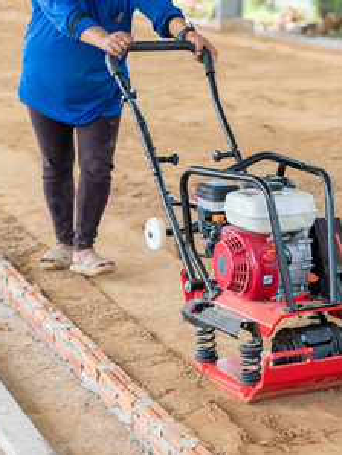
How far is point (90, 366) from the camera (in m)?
3.933
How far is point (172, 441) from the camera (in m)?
3.257
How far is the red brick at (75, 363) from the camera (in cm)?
409.0
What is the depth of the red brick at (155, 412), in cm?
345.1
